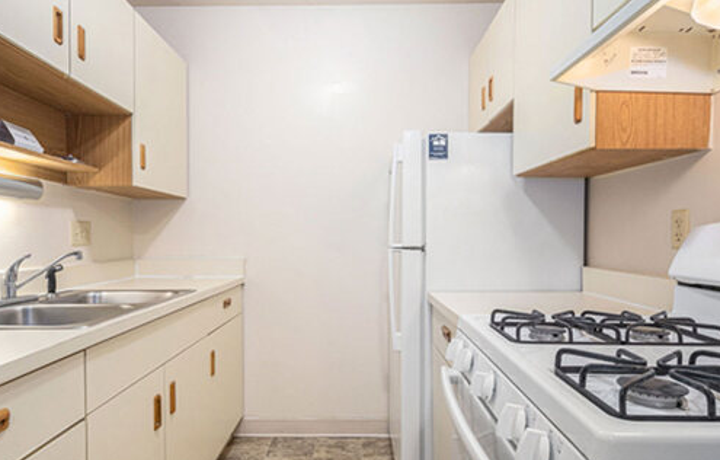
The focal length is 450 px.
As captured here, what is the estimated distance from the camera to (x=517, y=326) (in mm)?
1046

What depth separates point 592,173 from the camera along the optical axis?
1818 mm

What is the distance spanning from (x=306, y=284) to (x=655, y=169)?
1.73 meters

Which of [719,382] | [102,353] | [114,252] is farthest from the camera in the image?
[114,252]

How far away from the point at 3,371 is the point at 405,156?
1508 millimetres

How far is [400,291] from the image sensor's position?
1.92 meters

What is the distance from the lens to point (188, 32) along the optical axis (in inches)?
99.3

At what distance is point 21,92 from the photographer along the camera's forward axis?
5.22 ft

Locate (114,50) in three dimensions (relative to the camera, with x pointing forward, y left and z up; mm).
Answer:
(1703, 971, 709)

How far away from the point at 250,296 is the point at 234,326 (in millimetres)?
230

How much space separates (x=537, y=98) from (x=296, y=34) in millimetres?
1529

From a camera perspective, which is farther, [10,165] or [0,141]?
[10,165]

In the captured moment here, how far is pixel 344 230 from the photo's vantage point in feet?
8.41

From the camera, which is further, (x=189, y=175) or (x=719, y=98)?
(x=189, y=175)

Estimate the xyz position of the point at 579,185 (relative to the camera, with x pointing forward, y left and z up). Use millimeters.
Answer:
(1935, -921, 189)

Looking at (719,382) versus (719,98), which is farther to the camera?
(719,98)

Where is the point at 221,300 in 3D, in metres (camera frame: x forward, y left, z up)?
(2.14, 0.67, -0.34)

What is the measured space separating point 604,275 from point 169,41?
2.52m

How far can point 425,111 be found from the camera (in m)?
2.57

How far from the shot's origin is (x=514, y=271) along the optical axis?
190 centimetres

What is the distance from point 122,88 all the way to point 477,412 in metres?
1.75

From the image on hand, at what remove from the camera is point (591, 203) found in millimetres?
1935

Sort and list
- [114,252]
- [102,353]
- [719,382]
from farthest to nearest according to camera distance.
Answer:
[114,252] → [102,353] → [719,382]
